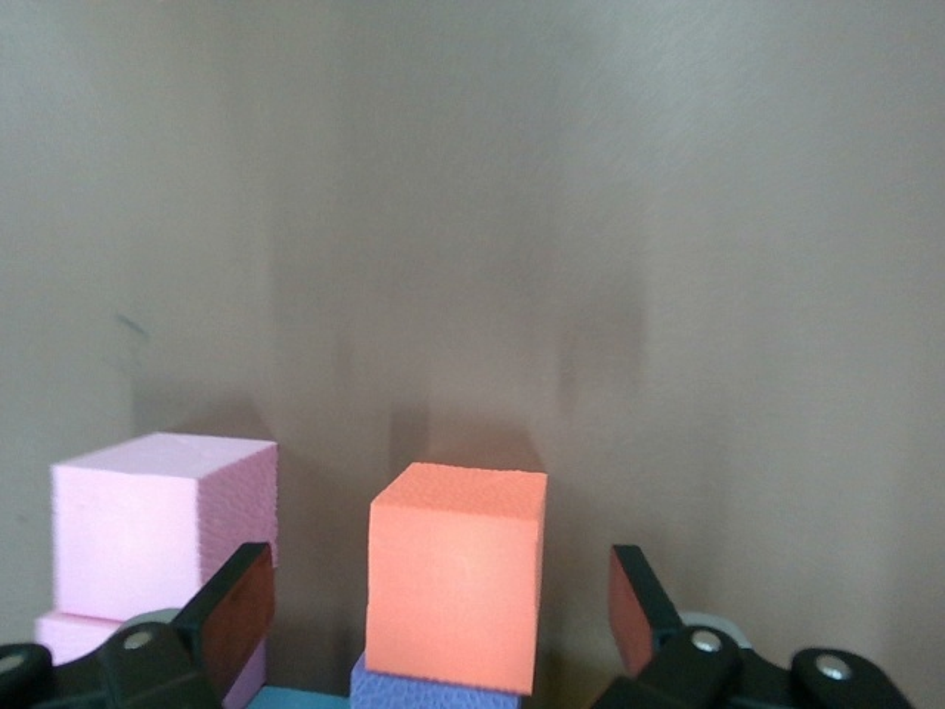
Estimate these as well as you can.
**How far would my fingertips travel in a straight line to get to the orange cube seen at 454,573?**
2.6 centimetres.

